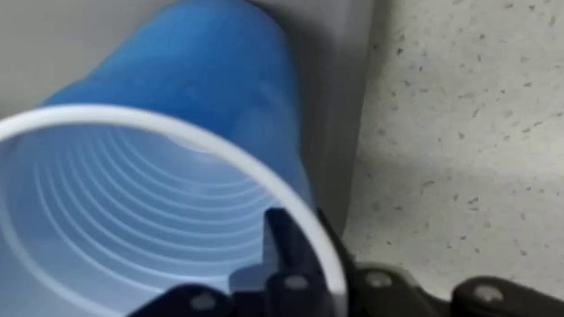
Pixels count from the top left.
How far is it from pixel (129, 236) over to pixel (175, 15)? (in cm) 7.2 cm.
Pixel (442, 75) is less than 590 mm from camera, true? Yep.
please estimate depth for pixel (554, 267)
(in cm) 30.1 cm.
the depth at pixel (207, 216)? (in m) 0.216 m.
